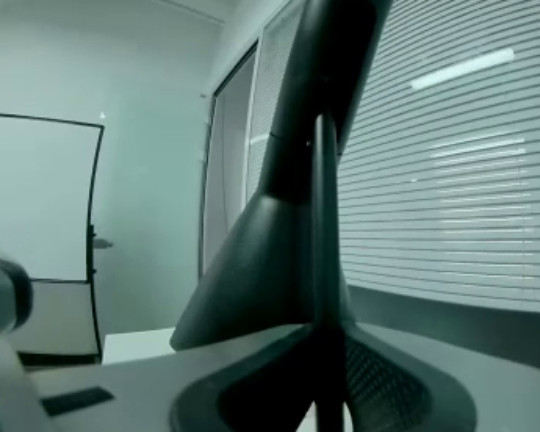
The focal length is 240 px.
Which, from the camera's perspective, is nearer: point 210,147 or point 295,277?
point 295,277

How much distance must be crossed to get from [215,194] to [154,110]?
0.882 metres

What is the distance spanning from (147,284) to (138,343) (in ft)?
3.909

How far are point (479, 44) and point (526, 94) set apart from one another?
16.9 cm

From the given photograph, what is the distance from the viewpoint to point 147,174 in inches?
73.42

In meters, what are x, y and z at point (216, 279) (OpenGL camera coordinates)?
(-0.032, -0.036, -0.139)

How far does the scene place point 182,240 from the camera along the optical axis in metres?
1.939

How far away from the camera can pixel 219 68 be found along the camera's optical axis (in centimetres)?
184.8

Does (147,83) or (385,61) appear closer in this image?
(385,61)

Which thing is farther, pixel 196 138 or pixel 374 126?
pixel 196 138

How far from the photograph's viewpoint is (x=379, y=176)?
1.799 ft

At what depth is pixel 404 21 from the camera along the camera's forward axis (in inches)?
18.70

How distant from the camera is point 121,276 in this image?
1732mm

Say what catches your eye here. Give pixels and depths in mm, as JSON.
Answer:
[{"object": "lamp pole", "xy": [324, 285], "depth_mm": 98}]

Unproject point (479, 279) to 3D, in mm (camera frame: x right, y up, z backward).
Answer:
(390, -128, -327)

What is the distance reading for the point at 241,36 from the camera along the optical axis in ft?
5.013

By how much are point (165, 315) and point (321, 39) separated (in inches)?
83.27

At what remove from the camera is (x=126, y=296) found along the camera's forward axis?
5.676 ft
